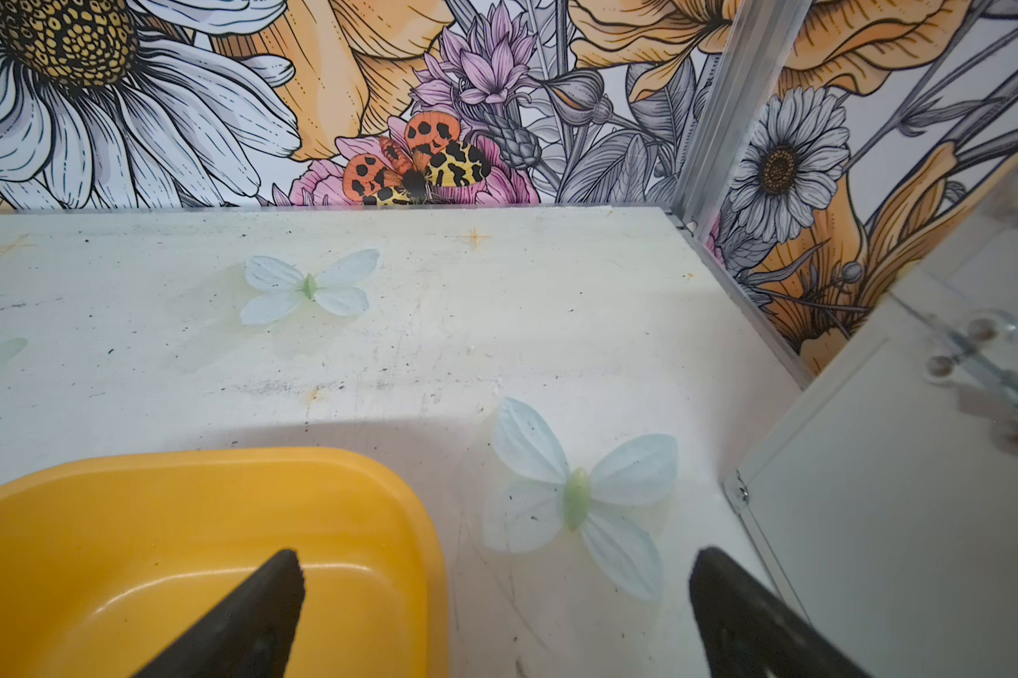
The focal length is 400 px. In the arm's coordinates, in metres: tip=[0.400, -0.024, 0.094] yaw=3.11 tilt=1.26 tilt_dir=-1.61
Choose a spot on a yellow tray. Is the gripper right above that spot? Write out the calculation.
Yellow tray: at (125, 551)
Spot straight below the gripper: (486, 651)
Error right in the image ~ -0.139 m
Error up in the image ~ 0.026 m
Image right, in the arm's axes = (cos(yaw), sin(yaw)) = (cos(3.11), sin(3.11)) = (-1.000, 0.032)
Image up, in the arm's axes = (-sin(yaw), cos(yaw)) = (-0.032, -1.000)
Move = error right * image right + error up * image up = -0.139 * (-1.000, 0.032) + 0.026 * (-0.032, -1.000) = (0.138, -0.030) m
New position = tip + move = (0.400, -0.024) + (0.138, -0.030) = (0.538, -0.054) m
Distance to move = sqrt(0.138**2 + (-0.030)**2) = 0.141 m
Lined up (within 0.02 m)? 0.141 >= 0.02, so no
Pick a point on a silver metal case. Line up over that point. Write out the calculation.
Silver metal case: at (924, 551)
Spot straight below the gripper: (486, 651)
Error right in the image ~ 0.133 m
Error up in the image ~ 0.011 m
Image right, in the arm's axes = (cos(yaw), sin(yaw)) = (cos(3.11), sin(3.11)) = (-1.000, 0.032)
Image up, in the arm's axes = (-sin(yaw), cos(yaw)) = (-0.032, -1.000)
Move = error right * image right + error up * image up = 0.133 * (-1.000, 0.032) + 0.011 * (-0.032, -1.000) = (-0.133, -0.007) m
New position = tip + move = (0.400, -0.024) + (-0.133, -0.007) = (0.267, -0.031) m
Distance to move = sqrt((-0.133)**2 + (-0.007)**2) = 0.133 m
Already lined up (within 0.02 m)? 0.133 >= 0.02, so no
